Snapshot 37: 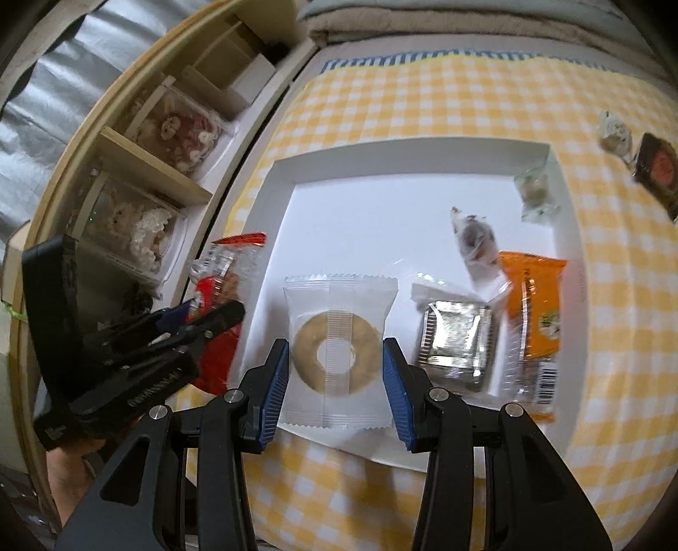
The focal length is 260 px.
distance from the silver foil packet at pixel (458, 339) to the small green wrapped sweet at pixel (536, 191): 16 centimeters.
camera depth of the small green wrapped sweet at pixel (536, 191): 17 centimeters.
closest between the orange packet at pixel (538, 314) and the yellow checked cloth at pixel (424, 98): The orange packet.
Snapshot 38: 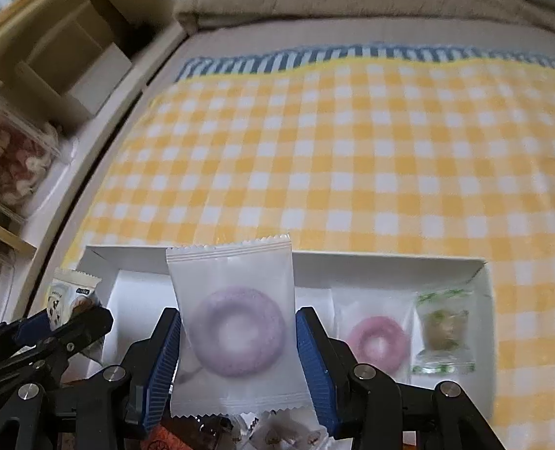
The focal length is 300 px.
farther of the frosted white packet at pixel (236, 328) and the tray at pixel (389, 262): The tray.
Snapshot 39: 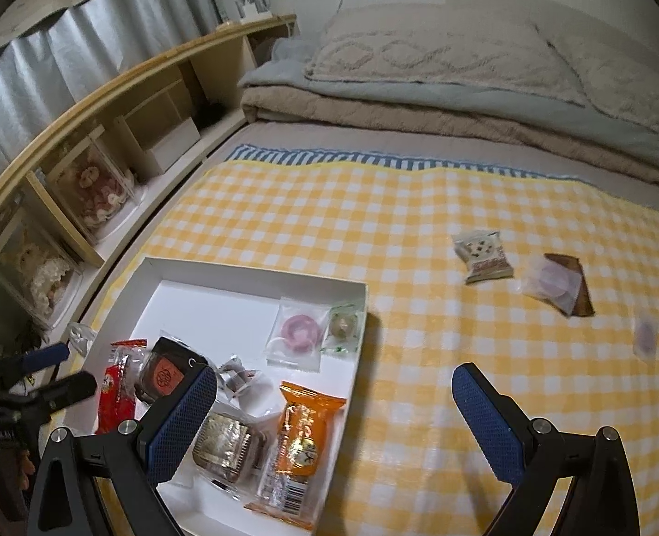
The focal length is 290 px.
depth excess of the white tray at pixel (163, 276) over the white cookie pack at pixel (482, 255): 9 centimeters.
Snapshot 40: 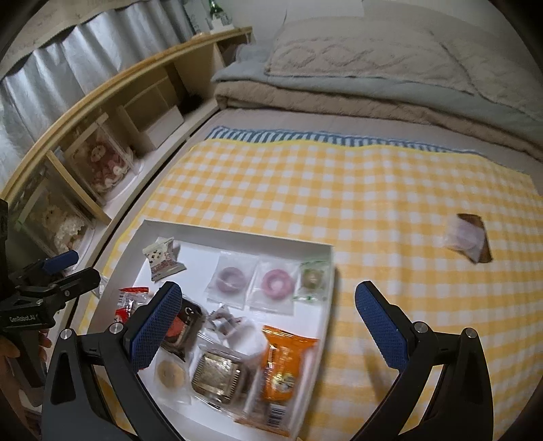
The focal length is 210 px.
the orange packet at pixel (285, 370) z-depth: 17 centimeters.
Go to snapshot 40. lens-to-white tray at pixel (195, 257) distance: 32 centimeters.
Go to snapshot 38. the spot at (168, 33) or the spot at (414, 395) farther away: The spot at (168, 33).
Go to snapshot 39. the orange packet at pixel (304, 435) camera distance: 20 centimeters.
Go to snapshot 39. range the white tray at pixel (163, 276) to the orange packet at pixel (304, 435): 30 centimeters.
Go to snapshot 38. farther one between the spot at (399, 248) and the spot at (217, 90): The spot at (217, 90).
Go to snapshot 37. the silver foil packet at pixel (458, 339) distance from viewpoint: 16 centimeters.
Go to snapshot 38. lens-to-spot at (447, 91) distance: 27 centimeters.
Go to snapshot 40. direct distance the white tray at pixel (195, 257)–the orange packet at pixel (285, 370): 22 centimeters.
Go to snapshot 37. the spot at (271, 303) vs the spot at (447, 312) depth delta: 11 centimeters.
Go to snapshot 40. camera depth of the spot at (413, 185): 30 centimeters.
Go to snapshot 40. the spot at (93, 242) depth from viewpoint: 39 centimeters.
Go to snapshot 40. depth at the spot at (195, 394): 18 centimeters.
